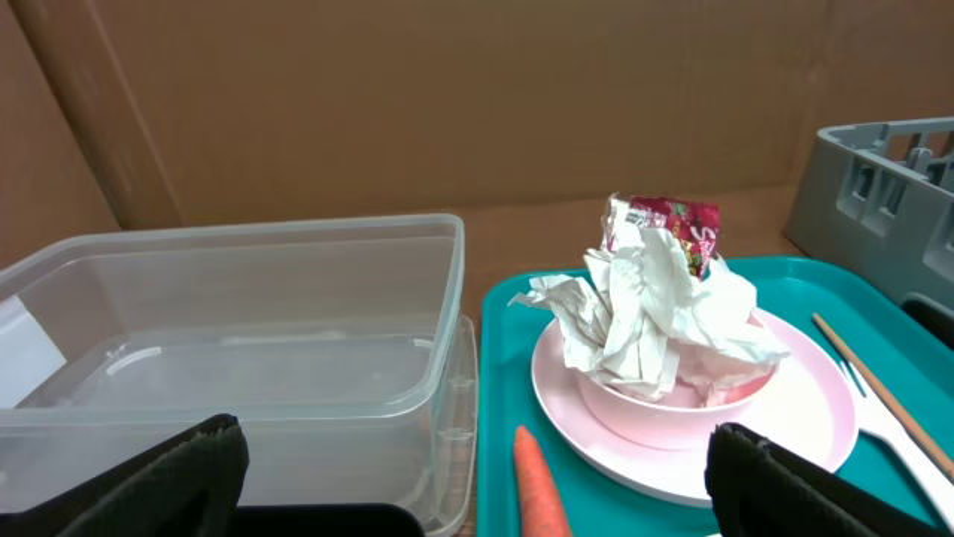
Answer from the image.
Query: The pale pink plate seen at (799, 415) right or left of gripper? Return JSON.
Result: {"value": "right"}
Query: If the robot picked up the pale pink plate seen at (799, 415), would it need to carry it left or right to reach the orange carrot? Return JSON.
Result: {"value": "left"}
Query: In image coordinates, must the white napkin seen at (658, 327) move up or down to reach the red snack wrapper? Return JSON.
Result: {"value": "up"}
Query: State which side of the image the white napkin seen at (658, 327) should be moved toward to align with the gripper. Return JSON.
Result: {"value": "left"}
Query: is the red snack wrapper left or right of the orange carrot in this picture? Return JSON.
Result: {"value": "right"}
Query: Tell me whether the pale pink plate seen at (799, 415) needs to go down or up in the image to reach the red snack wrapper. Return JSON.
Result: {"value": "up"}
